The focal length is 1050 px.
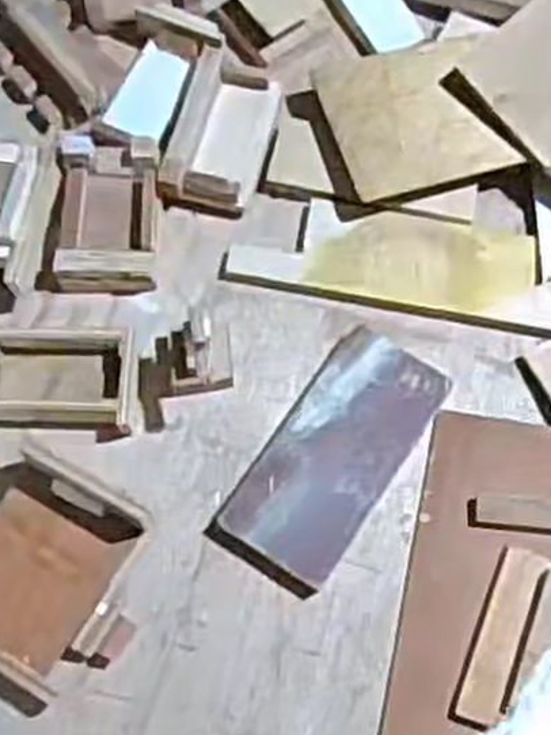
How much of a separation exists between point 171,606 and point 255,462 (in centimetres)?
12.3

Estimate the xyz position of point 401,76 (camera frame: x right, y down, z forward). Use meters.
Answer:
(0.106, -0.243, 0.886)

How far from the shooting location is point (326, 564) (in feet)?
2.541

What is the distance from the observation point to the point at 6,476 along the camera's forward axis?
0.788 meters

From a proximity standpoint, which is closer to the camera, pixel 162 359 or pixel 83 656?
pixel 83 656

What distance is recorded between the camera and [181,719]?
74.9 cm

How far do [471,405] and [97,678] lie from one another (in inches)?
13.74

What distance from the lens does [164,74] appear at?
0.906m

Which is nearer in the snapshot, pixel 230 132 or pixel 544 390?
pixel 544 390

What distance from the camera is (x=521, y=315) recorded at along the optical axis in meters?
0.835

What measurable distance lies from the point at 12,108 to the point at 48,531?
383 millimetres

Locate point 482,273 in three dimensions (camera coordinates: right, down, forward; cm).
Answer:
(16.9, -7.6, 85.1)

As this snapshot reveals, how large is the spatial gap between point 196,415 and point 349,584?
177mm

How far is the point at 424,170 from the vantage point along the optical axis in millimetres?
871

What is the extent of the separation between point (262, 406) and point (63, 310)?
0.186 metres

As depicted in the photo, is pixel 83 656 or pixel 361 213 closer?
pixel 83 656

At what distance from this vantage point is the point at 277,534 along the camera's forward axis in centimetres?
78.2

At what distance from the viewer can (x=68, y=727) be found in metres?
0.748

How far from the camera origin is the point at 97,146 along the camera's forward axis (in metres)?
0.873

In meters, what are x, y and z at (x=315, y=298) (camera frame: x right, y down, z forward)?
(0.033, -0.056, 0.857)

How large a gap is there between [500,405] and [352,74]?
305 mm
